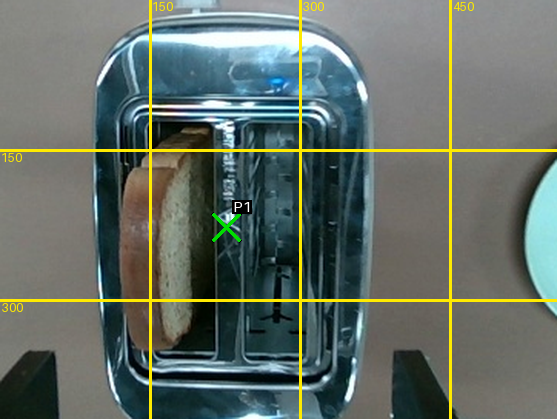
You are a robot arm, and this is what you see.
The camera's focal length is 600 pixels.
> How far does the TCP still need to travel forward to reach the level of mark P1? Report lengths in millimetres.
166
